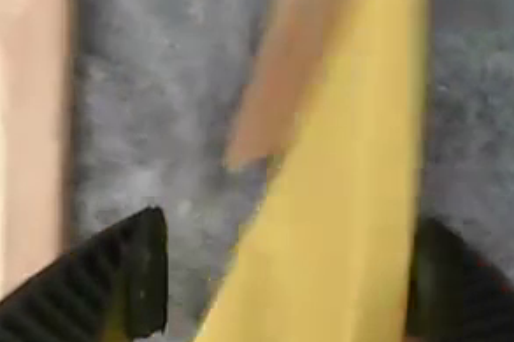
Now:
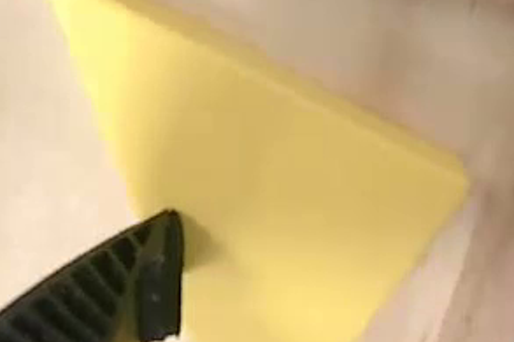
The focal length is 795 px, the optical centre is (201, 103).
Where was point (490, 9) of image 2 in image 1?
out of view
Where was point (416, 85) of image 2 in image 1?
out of view
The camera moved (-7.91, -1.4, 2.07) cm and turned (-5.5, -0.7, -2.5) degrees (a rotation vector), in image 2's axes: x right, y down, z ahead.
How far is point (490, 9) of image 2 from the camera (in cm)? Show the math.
Same point in image 1: out of view, so can't triangulate
Depth by eye: about 11.2 cm
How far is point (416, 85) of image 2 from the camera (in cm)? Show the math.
Same point in image 1: out of view, so can't triangulate
Depth by eye: about 11.9 cm
